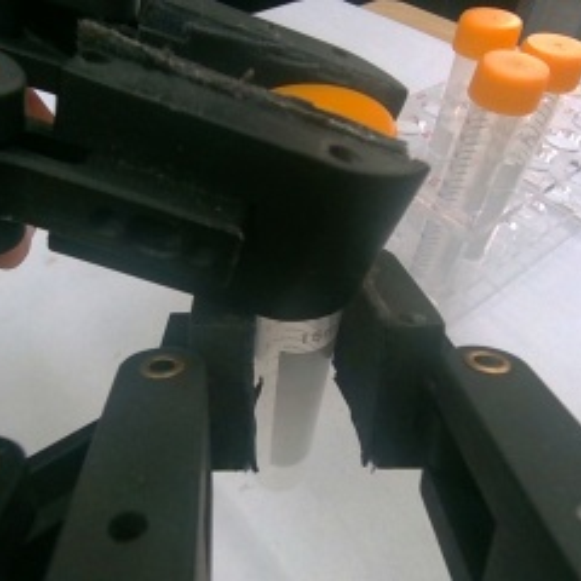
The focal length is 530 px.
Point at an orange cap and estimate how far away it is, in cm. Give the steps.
Pixel: (565, 54)
Edges: (545, 34), (577, 83)
Span in pixels = sqrt((577 - 545)^2 + (83 - 34)^2) = 59 px
Physical span: about 1.9 cm
Distance = focal length * physical span / span in pixels = 530 * 1.9 / 59 = 17.1 cm
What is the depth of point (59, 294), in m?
0.247
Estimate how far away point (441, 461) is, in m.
0.086
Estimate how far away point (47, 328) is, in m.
0.234
